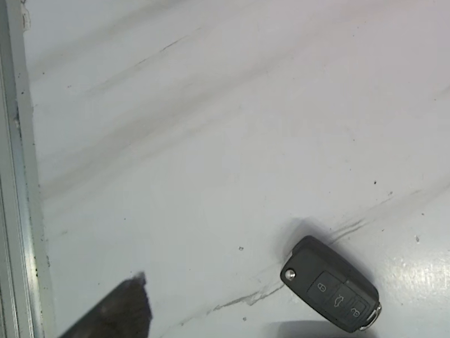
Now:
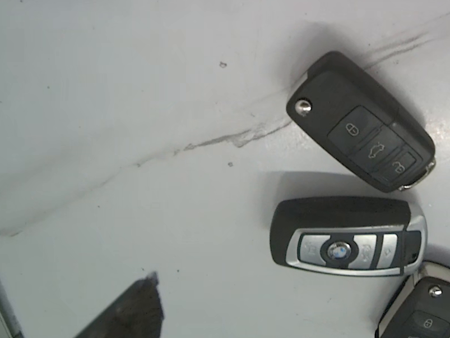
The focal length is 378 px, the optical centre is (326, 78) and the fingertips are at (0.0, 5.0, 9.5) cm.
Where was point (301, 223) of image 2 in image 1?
out of view
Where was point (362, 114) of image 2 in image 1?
[326, 277]
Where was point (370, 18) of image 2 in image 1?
[329, 213]
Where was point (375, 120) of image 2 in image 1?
[335, 280]
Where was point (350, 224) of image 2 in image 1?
out of view
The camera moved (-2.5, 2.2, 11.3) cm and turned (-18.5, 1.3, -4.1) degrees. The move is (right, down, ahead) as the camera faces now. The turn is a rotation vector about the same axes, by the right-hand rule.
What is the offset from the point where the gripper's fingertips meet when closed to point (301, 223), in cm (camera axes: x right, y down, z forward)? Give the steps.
Same point in image 1: out of view, so can't triangulate
Depth by eye ≈ 17.0 cm
Right of the camera ≈ -1.1 cm
Down from the camera ≈ 6.1 cm
Offset = (right, down, depth) - fingertips = (-1.1, 6.1, 17.0) - (0.0, 5.0, 9.5) = (-1.1, 1.1, 7.5) cm
If I closed now, would that point be between the fingertips? no
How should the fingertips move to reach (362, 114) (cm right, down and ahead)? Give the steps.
Same point in image 1: (326, 277)
Lens distortion: small
Corrected for the turn = (326, 277) rotated by (18.5, -1.3, 4.1) degrees = (309, 139)
Parallax in x = 309 - 362 = -53 px
Pixels from centre = 309 - 326 = -17 px
Depth = (focal length × move right - pixels from centre × move ahead) / parallax = (378 × (-2.5) - (-17) × 11.3) / (-53) = (-945 - (-192.1)) / (-53) = -752.9 / (-53) = 14.2 cm
Right of the camera = (x - centre x) × depth / focal length = (362 - 326) × 14.2 / 378 = 1.4 cm
Down from the camera = (y - centre y) × depth / focal length = (114 - 78) × 14.2 / 378 = 1.4 cm
Offset = (right, down, depth) - fingertips = (1.4, 1.4, 14.2) - (0.0, 5.0, 9.5) = (1.4, -3.6, 4.7) cm
If I closed now, would that point be between the fingertips? no
